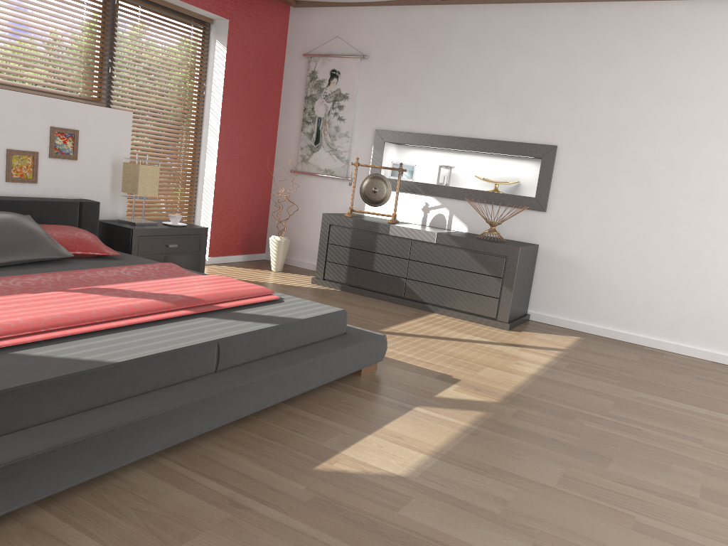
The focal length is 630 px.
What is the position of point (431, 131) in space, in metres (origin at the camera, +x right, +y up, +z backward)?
(0.57, 1.19, -5.33)

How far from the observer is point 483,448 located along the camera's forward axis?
2440mm

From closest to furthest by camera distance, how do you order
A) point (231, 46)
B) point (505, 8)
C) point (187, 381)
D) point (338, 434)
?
point (187, 381) < point (338, 434) < point (505, 8) < point (231, 46)

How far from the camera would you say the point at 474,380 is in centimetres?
327

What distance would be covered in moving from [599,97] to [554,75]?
39 cm

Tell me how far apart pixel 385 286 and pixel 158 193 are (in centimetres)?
205

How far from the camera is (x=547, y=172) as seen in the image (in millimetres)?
4857

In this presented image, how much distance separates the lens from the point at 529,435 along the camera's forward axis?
8.63 ft

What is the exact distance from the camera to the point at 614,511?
6.80 ft

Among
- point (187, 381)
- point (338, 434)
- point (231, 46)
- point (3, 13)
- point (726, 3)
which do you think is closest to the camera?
point (187, 381)

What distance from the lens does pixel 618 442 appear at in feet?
8.78

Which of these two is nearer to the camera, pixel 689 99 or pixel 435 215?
pixel 689 99

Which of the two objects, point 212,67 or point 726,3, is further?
point 212,67

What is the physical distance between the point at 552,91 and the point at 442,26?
1.10 m

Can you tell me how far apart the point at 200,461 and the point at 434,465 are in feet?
2.66

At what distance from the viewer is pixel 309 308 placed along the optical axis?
3.04 m

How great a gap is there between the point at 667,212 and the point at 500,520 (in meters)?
3.30

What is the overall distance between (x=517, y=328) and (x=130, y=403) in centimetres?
327

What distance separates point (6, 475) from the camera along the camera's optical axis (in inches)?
60.4

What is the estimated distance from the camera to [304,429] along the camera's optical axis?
2405mm

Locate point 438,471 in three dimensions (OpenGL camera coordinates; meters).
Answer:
(0.26, -0.69, -2.20)

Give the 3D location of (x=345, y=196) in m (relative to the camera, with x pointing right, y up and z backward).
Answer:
(-0.17, 0.70, -5.81)

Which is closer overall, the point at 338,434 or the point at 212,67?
the point at 338,434
